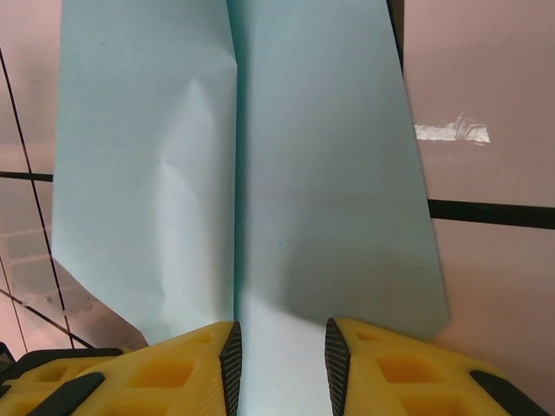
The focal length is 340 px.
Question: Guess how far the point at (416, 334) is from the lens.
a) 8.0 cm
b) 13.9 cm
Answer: a) 8.0 cm

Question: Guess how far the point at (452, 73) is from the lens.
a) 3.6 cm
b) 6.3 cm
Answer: b) 6.3 cm

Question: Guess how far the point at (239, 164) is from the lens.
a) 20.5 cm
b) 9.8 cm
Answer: b) 9.8 cm

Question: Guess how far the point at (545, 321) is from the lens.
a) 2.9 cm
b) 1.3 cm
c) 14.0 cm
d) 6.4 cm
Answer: d) 6.4 cm

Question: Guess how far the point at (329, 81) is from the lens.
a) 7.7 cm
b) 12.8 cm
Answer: a) 7.7 cm

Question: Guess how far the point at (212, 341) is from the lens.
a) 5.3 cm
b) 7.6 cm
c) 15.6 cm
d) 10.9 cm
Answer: b) 7.6 cm

